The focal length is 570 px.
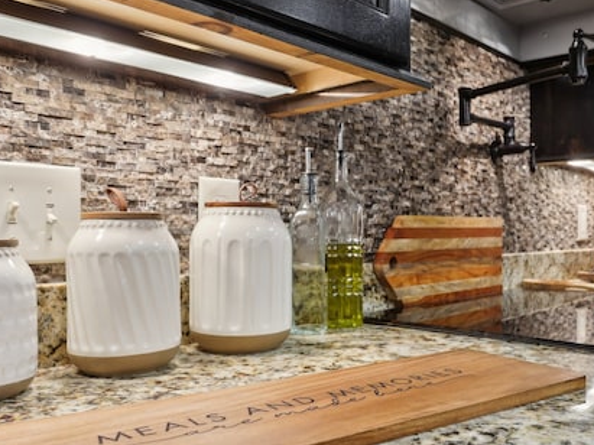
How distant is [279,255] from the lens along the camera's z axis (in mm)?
839

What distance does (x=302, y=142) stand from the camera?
46.9 inches

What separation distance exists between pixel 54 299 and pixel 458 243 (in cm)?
102

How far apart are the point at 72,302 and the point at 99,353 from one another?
7 cm

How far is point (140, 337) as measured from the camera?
709 mm

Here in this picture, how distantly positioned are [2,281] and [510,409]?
54 cm

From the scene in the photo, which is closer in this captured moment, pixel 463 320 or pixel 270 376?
pixel 270 376

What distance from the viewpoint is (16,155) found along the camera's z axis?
80cm

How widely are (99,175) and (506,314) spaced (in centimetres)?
88

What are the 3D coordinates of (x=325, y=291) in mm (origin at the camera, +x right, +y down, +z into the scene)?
(53, 123, 1015)

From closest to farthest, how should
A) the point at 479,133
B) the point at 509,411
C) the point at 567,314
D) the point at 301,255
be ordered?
the point at 509,411 < the point at 301,255 < the point at 567,314 < the point at 479,133

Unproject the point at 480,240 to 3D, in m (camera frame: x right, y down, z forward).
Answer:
(0.51, 0.05, 1.56)

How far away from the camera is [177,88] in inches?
38.1

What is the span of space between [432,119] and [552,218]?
2.91 ft

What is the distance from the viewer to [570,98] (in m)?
1.94

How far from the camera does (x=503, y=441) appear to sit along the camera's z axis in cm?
48

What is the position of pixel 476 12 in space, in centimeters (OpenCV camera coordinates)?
(52, -61, 163)

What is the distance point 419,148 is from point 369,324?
0.60 m

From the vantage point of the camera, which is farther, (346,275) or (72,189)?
(346,275)

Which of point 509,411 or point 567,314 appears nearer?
point 509,411

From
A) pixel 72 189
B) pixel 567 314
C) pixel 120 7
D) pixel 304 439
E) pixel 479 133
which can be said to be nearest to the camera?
pixel 304 439

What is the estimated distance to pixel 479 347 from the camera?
0.87 m

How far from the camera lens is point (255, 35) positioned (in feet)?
2.22
